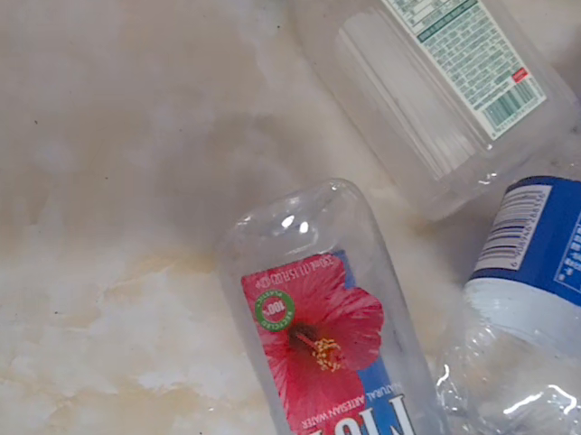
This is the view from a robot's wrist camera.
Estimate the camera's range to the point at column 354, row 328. 19.4 centimeters
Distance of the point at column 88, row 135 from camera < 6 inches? no
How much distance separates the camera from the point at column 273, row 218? 20.6 centimeters
